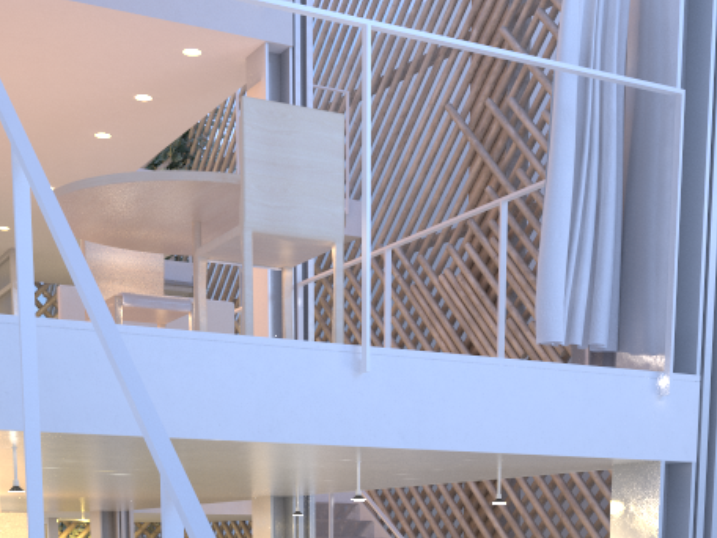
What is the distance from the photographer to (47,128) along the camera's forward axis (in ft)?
17.2

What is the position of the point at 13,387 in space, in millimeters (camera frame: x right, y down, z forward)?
(-511, 168, 2005)

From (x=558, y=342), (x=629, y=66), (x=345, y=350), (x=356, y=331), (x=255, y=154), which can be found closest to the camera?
(x=345, y=350)

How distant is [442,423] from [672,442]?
0.52 meters

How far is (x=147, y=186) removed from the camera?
8.65ft

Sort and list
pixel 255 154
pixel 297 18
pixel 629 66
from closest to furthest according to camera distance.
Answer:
pixel 255 154 < pixel 629 66 < pixel 297 18

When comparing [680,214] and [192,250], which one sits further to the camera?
[192,250]

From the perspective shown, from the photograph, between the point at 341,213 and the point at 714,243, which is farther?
the point at 714,243

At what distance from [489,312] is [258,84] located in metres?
1.81

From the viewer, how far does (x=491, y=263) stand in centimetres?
607

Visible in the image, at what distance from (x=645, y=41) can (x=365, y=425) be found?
0.99 metres

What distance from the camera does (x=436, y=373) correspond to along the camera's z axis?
7.72 feet

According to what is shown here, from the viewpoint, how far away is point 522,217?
19.4 ft

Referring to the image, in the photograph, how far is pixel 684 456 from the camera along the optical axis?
2.59 metres

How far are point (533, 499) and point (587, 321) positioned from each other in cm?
291

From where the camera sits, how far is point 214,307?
12.6ft

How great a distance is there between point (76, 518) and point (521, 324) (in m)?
2.78

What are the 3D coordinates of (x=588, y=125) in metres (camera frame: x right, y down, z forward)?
(0.43, -0.25, 2.73)

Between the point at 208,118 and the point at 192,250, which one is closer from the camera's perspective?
the point at 192,250

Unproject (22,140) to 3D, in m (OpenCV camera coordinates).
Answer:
(-0.35, -0.12, 1.51)

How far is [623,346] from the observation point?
2718 mm

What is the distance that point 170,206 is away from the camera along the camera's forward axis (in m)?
2.78

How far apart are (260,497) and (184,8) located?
1.40 m
